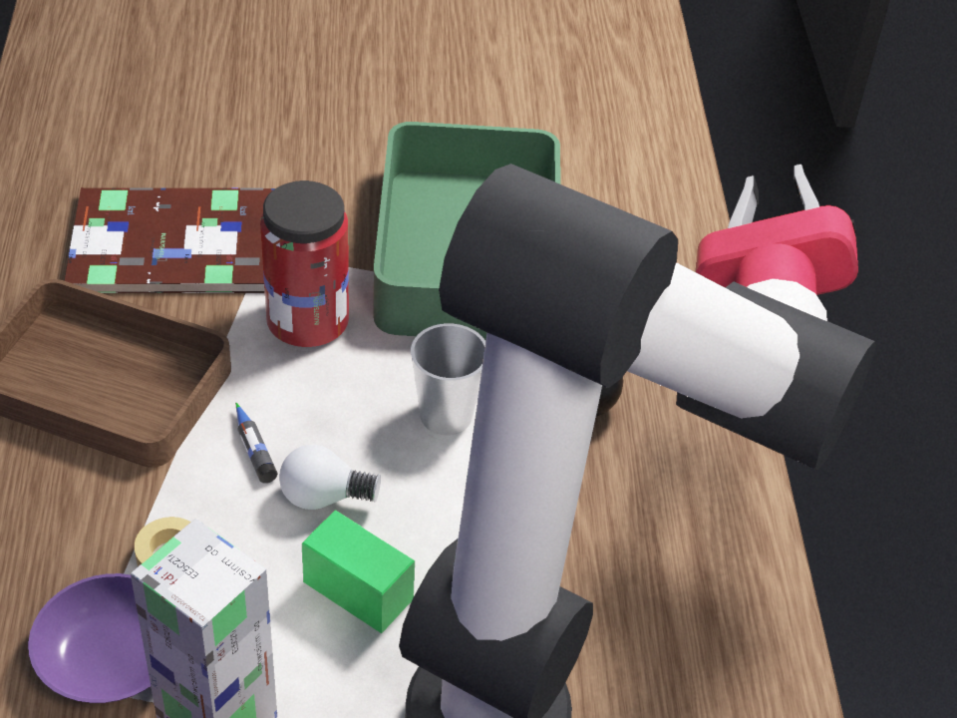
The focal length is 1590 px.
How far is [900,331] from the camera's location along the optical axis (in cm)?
293.9

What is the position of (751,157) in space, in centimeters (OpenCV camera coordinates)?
(55.9, -41.4, 326.6)

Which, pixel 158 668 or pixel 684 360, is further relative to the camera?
pixel 158 668

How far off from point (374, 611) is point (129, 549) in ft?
0.743

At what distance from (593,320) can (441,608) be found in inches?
12.77

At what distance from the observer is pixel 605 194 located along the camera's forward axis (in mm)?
1713

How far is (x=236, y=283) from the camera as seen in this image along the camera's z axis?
1571 mm

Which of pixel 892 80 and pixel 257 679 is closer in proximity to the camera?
pixel 257 679

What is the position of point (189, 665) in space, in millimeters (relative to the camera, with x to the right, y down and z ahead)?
(-205, 218, 1134)

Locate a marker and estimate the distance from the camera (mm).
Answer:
(255, 447), 1424 mm

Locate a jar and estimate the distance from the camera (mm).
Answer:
(305, 263), 1447 mm

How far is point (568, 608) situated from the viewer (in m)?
1.124

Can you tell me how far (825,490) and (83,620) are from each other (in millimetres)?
1640

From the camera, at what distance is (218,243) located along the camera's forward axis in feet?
5.278

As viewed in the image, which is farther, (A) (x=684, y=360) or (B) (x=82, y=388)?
(B) (x=82, y=388)

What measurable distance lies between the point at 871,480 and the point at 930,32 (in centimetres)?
136.4

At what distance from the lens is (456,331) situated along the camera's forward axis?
1447mm

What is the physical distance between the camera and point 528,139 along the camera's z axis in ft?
5.512

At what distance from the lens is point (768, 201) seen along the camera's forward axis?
10.405 ft
